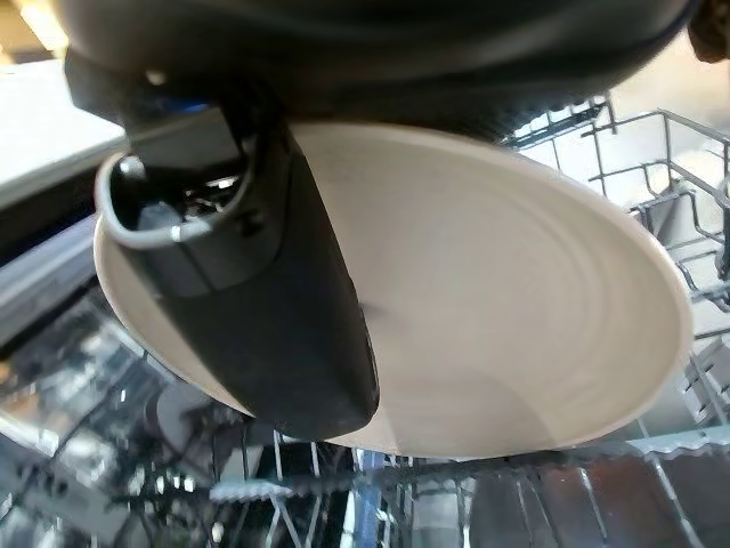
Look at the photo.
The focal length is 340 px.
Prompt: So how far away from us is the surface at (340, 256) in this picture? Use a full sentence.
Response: Along the camera's viewing axis, the surface at (340, 256) is 6.8 centimetres out.

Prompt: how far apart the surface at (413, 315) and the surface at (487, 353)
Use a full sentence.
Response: The surface at (487, 353) lies at a distance from the surface at (413, 315) of about 4.3 centimetres.

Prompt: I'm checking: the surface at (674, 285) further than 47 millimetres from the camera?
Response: Yep.

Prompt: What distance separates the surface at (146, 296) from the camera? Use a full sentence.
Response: From where the picture was taken, the surface at (146, 296) is about 12.3 centimetres away.

